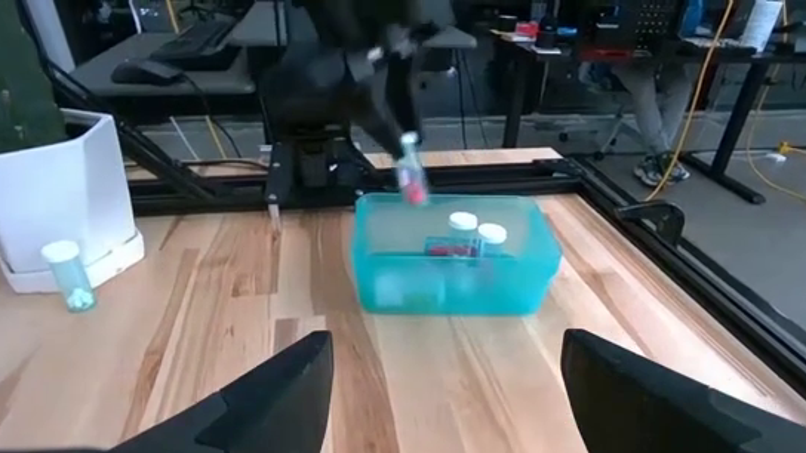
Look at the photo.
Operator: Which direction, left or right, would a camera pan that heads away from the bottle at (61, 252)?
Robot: Right.
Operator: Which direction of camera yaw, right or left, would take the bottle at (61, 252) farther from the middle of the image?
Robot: Right.
